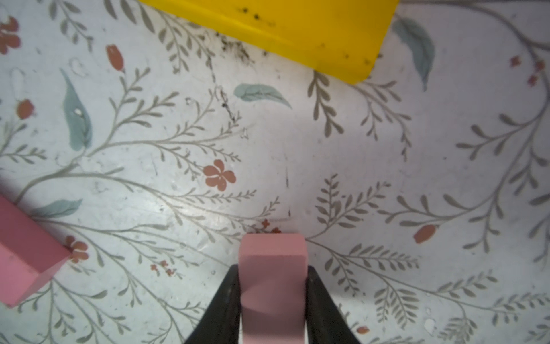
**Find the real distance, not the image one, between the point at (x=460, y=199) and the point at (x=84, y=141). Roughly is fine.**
I get 18 cm.

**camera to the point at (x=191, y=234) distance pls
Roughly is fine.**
It's roughly 10 cm from the lens.

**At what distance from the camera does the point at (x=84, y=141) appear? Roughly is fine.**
9 cm.

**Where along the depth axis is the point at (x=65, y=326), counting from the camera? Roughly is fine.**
Maybe 11 cm.

